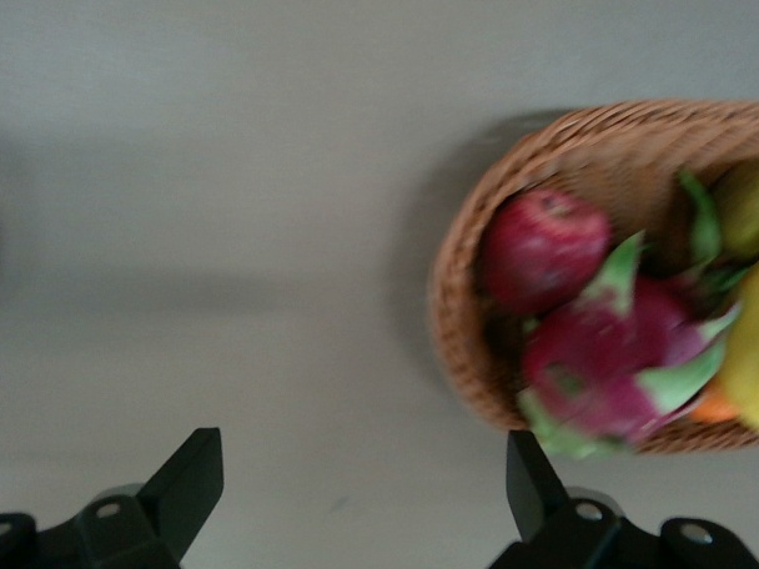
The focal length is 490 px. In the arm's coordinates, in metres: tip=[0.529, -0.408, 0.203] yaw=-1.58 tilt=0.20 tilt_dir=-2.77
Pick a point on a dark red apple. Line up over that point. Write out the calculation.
Dark red apple: pixel (544, 245)
Going straight down, the gripper lands at: (359, 284)
Offset right in the picture: about 0.110 m
Offset up in the picture: about 0.042 m
Picture right, in the arm's axes = (cos(yaw), sin(yaw)) = (cos(-1.58), sin(-1.58)) = (-0.009, -1.000)
Picture up, in the arm's axes = (-sin(yaw), cos(yaw)) = (1.000, -0.009)
Move = offset right * picture right + offset up * picture up = 0.110 * (-0.009, -1.000) + 0.042 * (1.000, -0.009) = (0.041, -0.110) m
Goal = tip + move = (0.529, -0.408) + (0.041, -0.110) = (0.570, -0.518) m
Length of the move = sqrt(0.041^2 + (-0.110)^2) = 0.117 m
Already lined up (within 0.02 m)? 0.117 >= 0.02, so no
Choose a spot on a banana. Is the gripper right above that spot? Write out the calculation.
Banana: pixel (753, 374)
Going straight down, the gripper lands at: (359, 284)
Offset right in the picture: about 0.240 m
Offset up in the picture: about -0.040 m
Picture right, in the arm's axes = (cos(yaw), sin(yaw)) = (cos(-1.58), sin(-1.58)) = (-0.009, -1.000)
Picture up, in the arm's axes = (-sin(yaw), cos(yaw)) = (1.000, -0.009)
Move = offset right * picture right + offset up * picture up = 0.240 * (-0.009, -1.000) + (-0.040) * (1.000, -0.009) = (-0.042, -0.240) m
Goal = tip + move = (0.529, -0.408) + (-0.042, -0.240) = (0.487, -0.648) m
Length of the move = sqrt((-0.042)^2 + (-0.240)^2) = 0.244 m
Lined up (within 0.02 m)? 0.244 >= 0.02, so no
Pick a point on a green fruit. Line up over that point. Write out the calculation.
Green fruit: pixel (753, 194)
Going straight down, the gripper lands at: (359, 284)
Offset right in the picture: about 0.256 m
Offset up in the picture: about 0.066 m
Picture right, in the arm's axes = (cos(yaw), sin(yaw)) = (cos(-1.58), sin(-1.58)) = (-0.009, -1.000)
Picture up, in the arm's axes = (-sin(yaw), cos(yaw)) = (1.000, -0.009)
Move = offset right * picture right + offset up * picture up = 0.256 * (-0.009, -1.000) + 0.066 * (1.000, -0.009) = (0.064, -0.257) m
Goal = tip + move = (0.529, -0.408) + (0.064, -0.257) = (0.593, -0.665) m
Length of the move = sqrt(0.064^2 + (-0.257)^2) = 0.265 m
Already lined up (within 0.02 m)? 0.265 >= 0.02, so no
